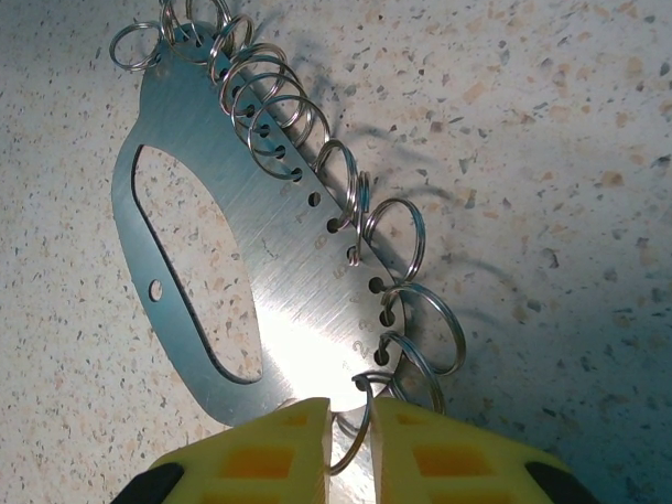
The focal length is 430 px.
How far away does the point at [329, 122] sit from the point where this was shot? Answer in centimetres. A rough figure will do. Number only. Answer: 12
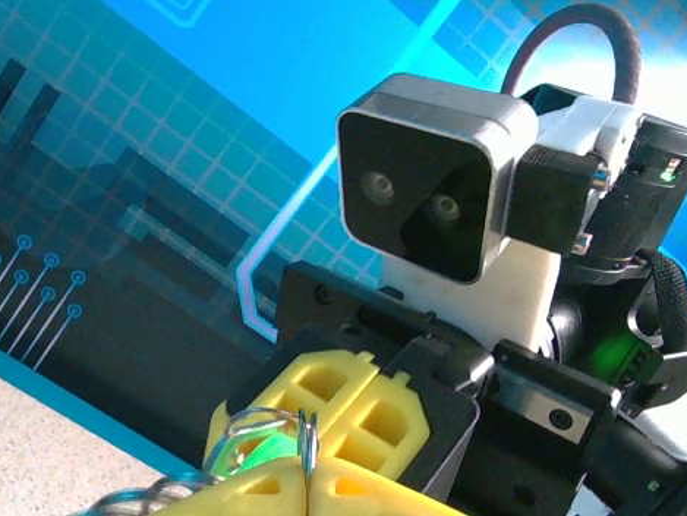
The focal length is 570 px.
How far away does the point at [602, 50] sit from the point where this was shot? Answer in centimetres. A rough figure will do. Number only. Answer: 68
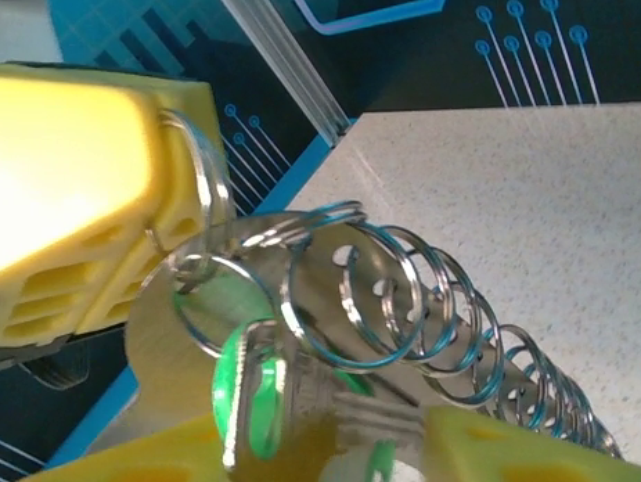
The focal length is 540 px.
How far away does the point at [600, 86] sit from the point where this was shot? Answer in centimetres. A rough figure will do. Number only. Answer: 54
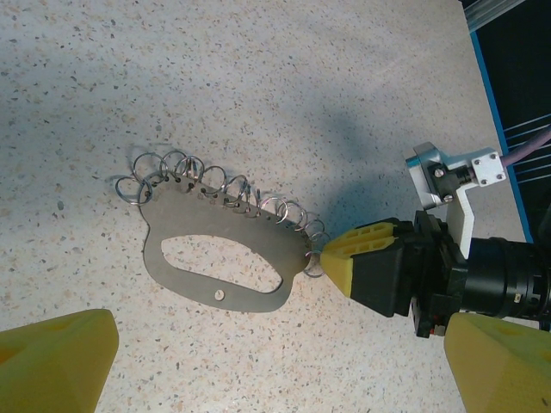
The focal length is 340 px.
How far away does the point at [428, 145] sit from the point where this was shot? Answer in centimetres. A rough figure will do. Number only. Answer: 24
